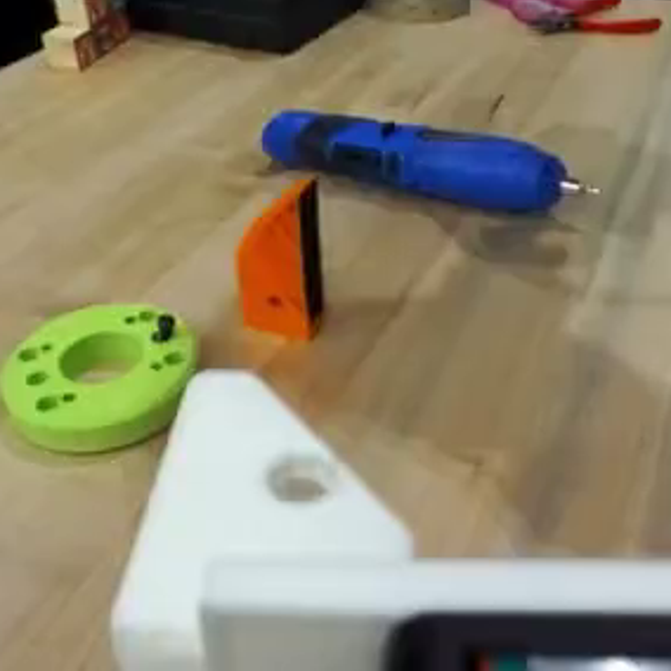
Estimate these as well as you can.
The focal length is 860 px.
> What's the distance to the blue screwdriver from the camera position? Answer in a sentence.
Its depth is about 54.2 centimetres.
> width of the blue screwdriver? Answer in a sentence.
I'd say 4.5 centimetres.
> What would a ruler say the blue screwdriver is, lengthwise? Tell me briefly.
close to 22.1 centimetres
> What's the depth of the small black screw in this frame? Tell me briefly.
41.0 centimetres from the camera.
